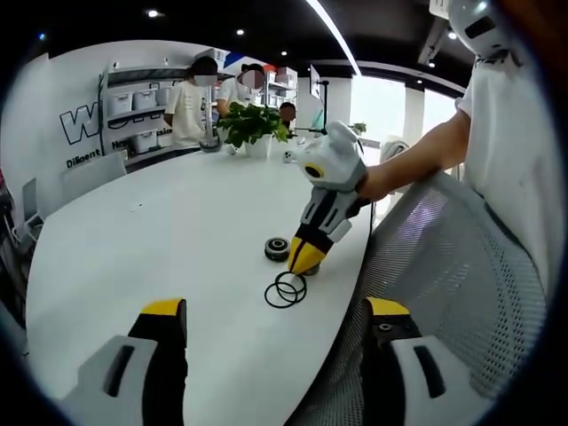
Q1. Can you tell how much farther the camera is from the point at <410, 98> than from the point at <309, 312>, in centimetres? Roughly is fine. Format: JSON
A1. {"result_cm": 338}

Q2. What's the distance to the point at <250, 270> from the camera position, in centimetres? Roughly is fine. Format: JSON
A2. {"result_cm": 27}

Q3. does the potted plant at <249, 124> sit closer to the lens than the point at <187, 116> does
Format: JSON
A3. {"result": true}

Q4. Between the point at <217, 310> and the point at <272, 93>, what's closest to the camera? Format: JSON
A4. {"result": "point at <217, 310>"}

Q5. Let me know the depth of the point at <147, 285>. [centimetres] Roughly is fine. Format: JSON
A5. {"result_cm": 22}

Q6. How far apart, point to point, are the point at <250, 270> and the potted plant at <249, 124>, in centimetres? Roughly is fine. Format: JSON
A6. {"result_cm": 76}

